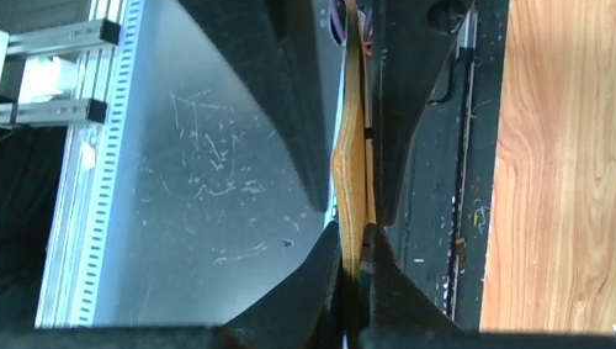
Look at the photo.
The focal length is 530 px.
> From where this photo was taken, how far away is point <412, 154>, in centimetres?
45.8 centimetres.
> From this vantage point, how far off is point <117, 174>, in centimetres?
72.1 centimetres.
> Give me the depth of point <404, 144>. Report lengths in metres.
0.134 metres.
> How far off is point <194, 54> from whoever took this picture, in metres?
0.663 metres.
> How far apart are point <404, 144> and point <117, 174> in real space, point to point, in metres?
0.644 metres.
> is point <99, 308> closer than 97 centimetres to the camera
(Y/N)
Y.
